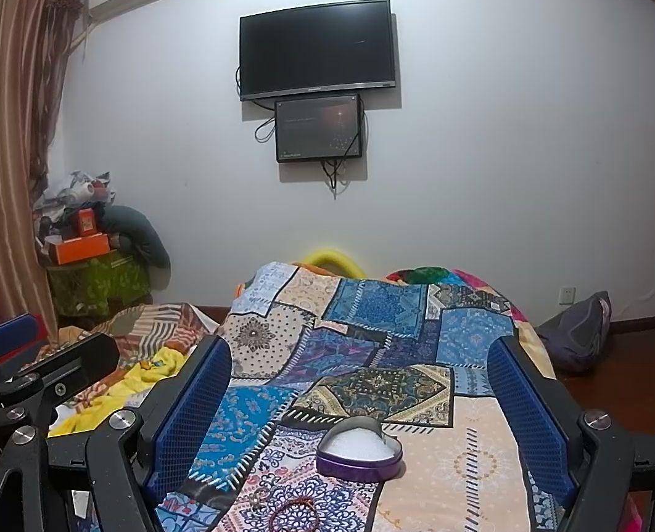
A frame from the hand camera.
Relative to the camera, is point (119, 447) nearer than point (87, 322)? yes
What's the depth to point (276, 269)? Roughly 1.14 metres from the viewpoint.
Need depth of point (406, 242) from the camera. Maybe 1.76 metres.
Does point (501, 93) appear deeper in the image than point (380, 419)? yes
